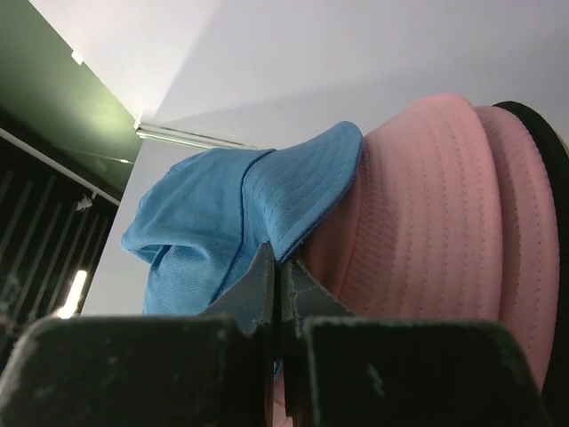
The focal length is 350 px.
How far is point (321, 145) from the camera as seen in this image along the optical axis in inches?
6.35

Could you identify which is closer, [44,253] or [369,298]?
[369,298]

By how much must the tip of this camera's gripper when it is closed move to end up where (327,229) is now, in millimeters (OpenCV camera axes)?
(19, -11, -9)

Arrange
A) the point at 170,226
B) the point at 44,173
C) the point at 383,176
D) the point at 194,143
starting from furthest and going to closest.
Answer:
the point at 44,173, the point at 194,143, the point at 170,226, the point at 383,176

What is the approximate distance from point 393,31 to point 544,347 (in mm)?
430

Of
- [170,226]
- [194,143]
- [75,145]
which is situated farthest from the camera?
[75,145]

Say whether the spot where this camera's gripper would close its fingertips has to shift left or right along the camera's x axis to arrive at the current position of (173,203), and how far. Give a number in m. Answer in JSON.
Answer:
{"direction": "left", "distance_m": 0.055}

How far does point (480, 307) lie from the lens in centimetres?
12.1

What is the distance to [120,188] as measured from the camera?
2.585 metres

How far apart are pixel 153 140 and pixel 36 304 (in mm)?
1842

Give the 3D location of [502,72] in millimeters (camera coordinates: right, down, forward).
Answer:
(290, -189, 457)

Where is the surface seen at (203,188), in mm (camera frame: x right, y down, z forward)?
(-41, -13, 175)

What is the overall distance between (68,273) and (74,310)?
1.048 feet

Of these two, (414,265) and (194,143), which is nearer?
(414,265)

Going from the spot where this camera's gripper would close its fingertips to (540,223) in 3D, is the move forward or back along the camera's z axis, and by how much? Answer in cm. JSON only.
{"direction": "back", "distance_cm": 2.3}

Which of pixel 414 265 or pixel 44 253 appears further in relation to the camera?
pixel 44 253

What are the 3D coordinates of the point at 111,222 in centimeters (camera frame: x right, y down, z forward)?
(-139.3, 6.6, 278.4)

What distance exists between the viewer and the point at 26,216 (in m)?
1.965

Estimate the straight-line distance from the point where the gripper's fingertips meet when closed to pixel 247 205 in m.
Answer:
0.027

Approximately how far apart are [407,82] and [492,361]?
1.858ft

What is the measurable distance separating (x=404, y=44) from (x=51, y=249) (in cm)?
245.4

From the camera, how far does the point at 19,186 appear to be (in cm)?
187.4

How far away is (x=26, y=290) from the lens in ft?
6.803

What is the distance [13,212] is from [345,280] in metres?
2.306

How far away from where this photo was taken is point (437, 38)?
1.417ft

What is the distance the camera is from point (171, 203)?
0.177m

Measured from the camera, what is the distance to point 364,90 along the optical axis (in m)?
0.575
